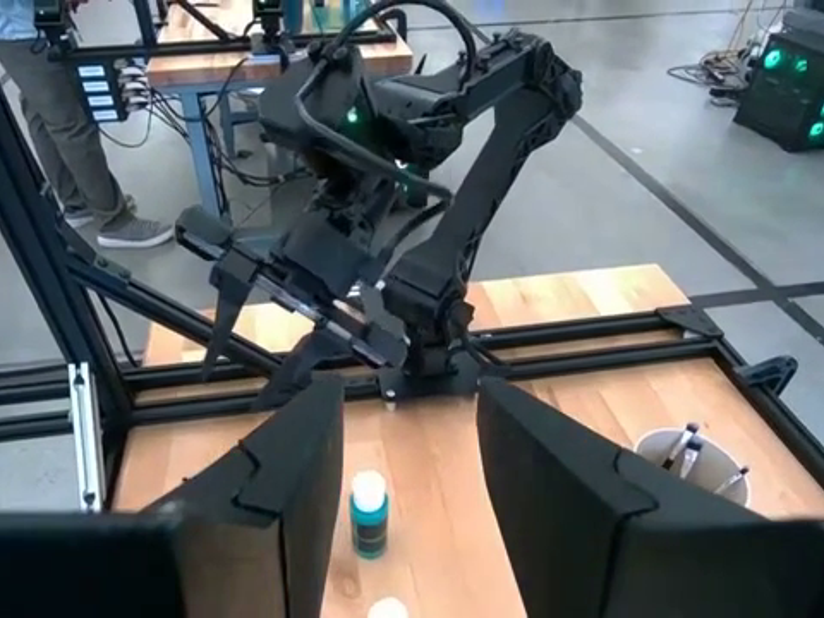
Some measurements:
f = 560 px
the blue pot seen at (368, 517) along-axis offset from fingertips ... 28 centimetres
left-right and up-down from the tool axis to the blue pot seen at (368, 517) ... left: 1 centimetre / down: 28 centimetres
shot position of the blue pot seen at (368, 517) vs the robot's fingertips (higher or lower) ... lower
